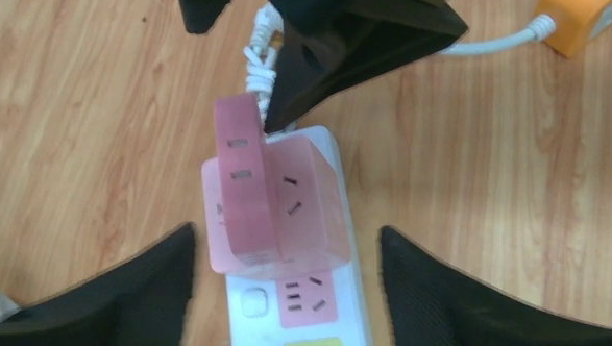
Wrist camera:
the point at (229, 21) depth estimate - 14.5 inches
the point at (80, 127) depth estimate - 14.9 inches
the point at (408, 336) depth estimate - 4.3 inches
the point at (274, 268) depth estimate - 8.7 inches
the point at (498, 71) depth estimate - 11.6 inches
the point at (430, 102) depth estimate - 11.9 inches
